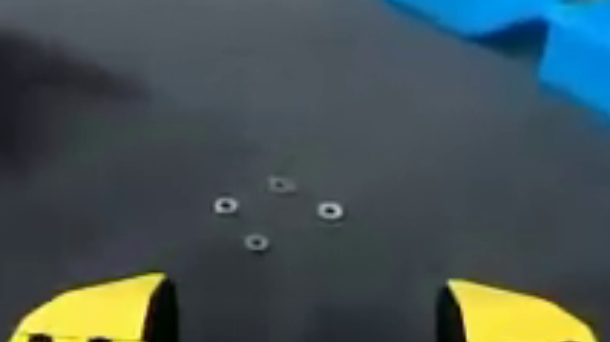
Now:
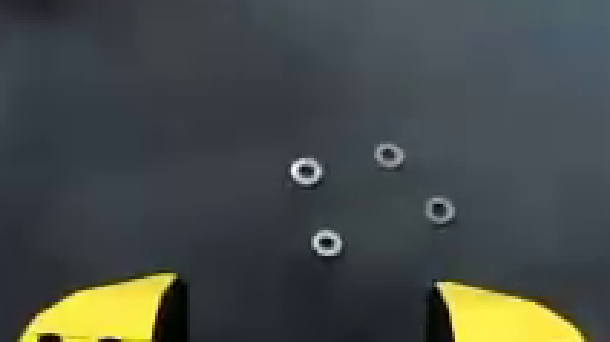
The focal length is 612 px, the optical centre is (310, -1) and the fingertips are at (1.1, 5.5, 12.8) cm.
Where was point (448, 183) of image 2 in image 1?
[333, 193]
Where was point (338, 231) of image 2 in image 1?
[262, 234]
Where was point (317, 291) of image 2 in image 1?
[263, 272]
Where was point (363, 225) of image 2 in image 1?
[279, 229]
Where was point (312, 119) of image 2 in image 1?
[221, 174]
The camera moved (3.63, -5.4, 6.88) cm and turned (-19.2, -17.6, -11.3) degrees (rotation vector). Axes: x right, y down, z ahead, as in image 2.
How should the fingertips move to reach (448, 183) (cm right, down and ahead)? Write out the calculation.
Same point in image 1: (333, 193)
Lens distortion: small
Without the rotation = (333, 193) rotated by (19.2, 17.6, 11.3) degrees = (505, 6)
Parallax in y = 6 - 183 = -177 px
Pixels from centre = 6 - (-1) = 7 px
Depth = (focal length * move down - pixels from centre * move ahead) / parallax = (612 * (-5.4) - 7 * 6.88) / (-177) = (-3304.8 - 48.16) / (-177) = -3352.96 / (-177) = 18.9 cm
Right of the camera: about 4.5 cm
Down from the camera: about 6.0 cm
Offset = (right, down, depth) - fingertips = (4.5, 6.0, 18.9) - (1.1, 5.5, 12.8) = (3.4, 0.5, 6.1) cm
Is that point where the fingertips would close? no
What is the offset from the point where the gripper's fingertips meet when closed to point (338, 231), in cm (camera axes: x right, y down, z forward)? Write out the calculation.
Same point in image 1: (262, 234)
Lens distortion: large, but it mostly cancels out here
Without the rotation = (262, 234) rotated by (19.2, 17.6, 11.3) degrees = (426, 25)
Parallax in y = 25 - 231 = -206 px
Pixels from centre = 25 - (-1) = 26 px
Depth = (focal length * move down - pixels from centre * move ahead) / parallax = (612 * (-5.4) - 26 * 6.88) / (-206) = (-3304.8 - 178.88) / (-206) = -3483.68 / (-206) = 16.9 cm
Right of the camera: about 0.8 cm
Down from the camera: about 6.8 cm
Offset = (right, down, depth) - fingertips = (0.8, 6.8, 16.9) - (1.1, 5.5, 12.8) = (-0.3, 1.3, 4.1) cm
Is that point where the fingertips would close? no
